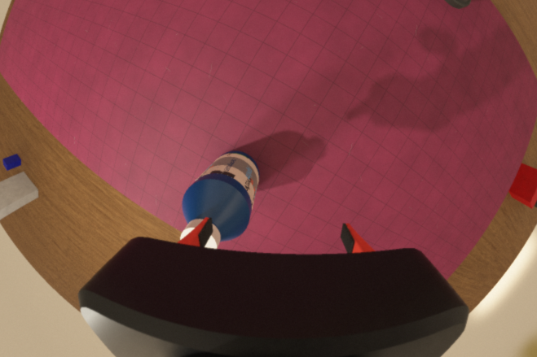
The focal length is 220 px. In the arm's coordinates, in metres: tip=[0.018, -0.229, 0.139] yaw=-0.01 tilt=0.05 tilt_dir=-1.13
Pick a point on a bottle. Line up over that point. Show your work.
Bottle: at (222, 197)
Spot straight below the gripper: (277, 152)
Gap right in the image ≈ -0.047 m
Gap up in the image ≈ -0.012 m
Image right, in the arm's axes = (cos(yaw), sin(yaw)) = (cos(-0.01), sin(-0.01)) = (1.000, -0.010)
Image up, in the arm's axes = (-sin(yaw), cos(yaw)) = (0.010, 1.000)
Move = gap right × image right + gap up × image up = -0.047 × (1.000, -0.010) + (-0.012) × (0.010, 1.000) = (-0.047, -0.012) m
Target = tip + move = (0.018, -0.229) + (-0.047, -0.012) = (-0.029, -0.241) m
Distance to move = √((-0.047)² + (-0.012)²) = 0.049 m
Lined up before the move (within 0.02 m)? 0.049 ≥ 0.02, so no
